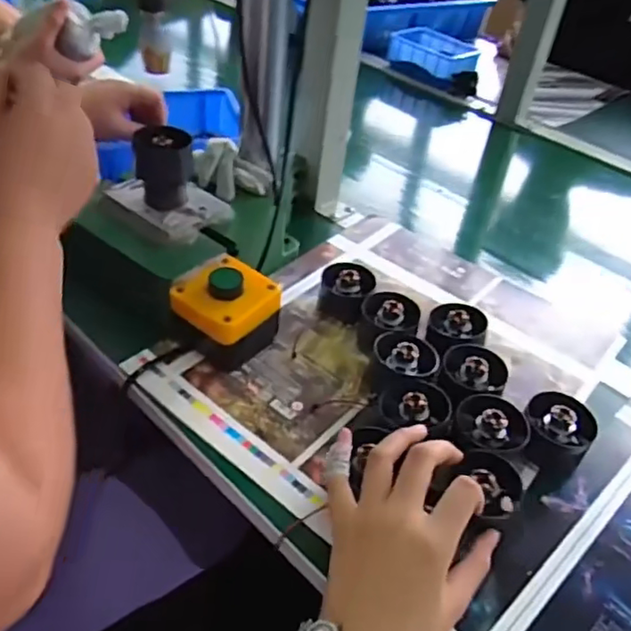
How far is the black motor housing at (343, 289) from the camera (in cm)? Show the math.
Edges: (346, 262), (346, 324)
Physical size ≈ 5.6 cm
Apparent size = 324 − 262 = 62 px
Focal length ≈ 610 px
Distance from the camera = focal length × physical size / apparent size = 610 × 5.6 / 62 = 55.1 cm
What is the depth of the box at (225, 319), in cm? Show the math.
Edges: (225, 254), (225, 371)
Physical size ≈ 9.8 cm
Apparent size = 371 − 254 = 117 px
Distance from the camera = focal length × physical size / apparent size = 610 × 9.8 / 117 = 51.1 cm
